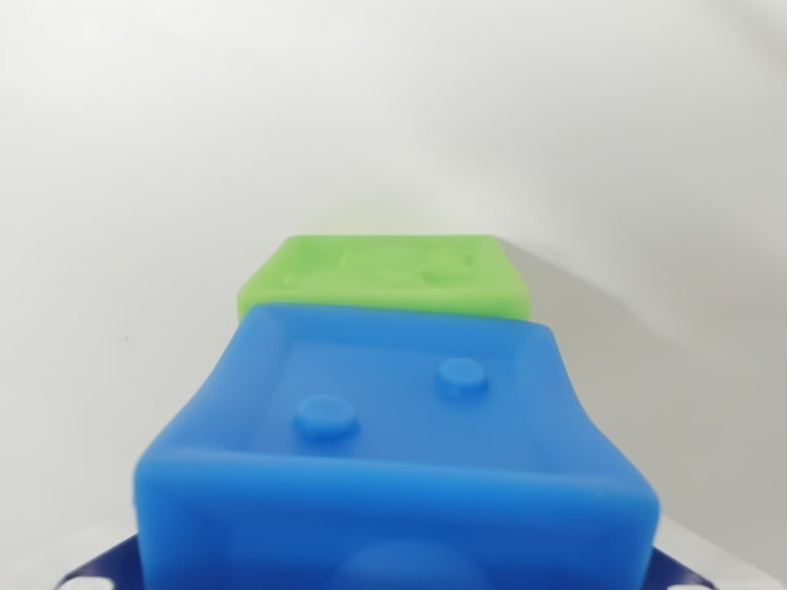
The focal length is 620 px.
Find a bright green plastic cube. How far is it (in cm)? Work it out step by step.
Position in the image: (462, 275)
Edge pixels: (252, 276), (519, 277)
Size in the image = √((519 − 252)² + (277 − 276)²) = 267 px
Actual size ≈ 5.2 cm
Depth = focal length × actual size / size in the image = 620 × 5.2 / 267 = 12.1 cm
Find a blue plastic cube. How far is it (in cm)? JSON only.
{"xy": [359, 449], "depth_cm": 7.8}
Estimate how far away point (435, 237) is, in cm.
15.4
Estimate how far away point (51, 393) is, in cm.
17.1
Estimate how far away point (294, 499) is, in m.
0.07
